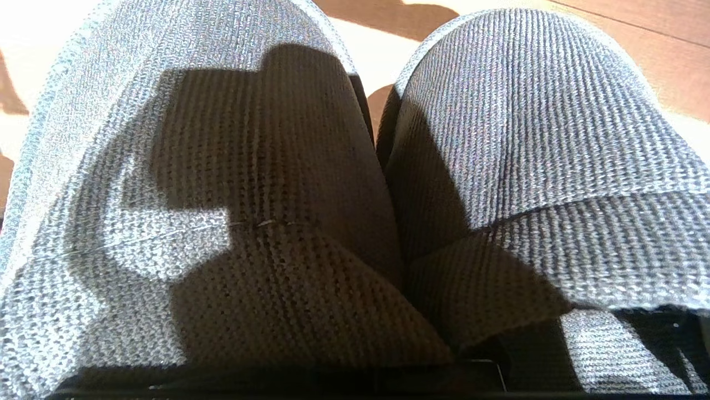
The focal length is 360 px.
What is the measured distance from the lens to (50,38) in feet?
1.23

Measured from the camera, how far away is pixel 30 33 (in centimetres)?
37.4

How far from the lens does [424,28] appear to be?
364 millimetres

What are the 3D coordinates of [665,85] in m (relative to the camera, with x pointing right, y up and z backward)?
(0.337, 0.124, -0.385)

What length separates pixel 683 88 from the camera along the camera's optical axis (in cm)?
38.7

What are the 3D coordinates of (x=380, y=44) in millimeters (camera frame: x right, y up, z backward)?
(25, 163, -374)

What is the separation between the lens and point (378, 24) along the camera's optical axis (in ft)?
1.21

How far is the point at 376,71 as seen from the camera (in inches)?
15.13

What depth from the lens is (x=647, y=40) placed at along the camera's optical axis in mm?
368

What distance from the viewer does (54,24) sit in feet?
1.21
